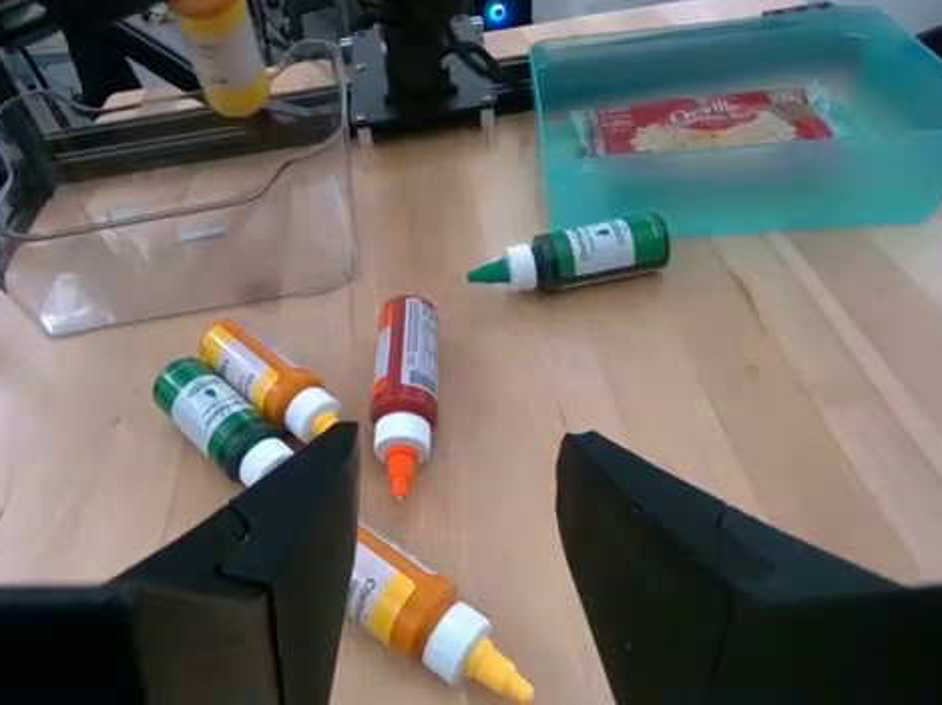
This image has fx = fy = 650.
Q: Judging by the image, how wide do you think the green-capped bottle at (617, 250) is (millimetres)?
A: 35 mm.
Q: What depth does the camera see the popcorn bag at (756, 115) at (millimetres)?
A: 491 mm.
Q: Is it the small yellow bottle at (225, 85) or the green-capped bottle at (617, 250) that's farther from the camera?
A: The green-capped bottle.
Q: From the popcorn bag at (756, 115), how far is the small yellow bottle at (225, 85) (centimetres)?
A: 39.8 cm.
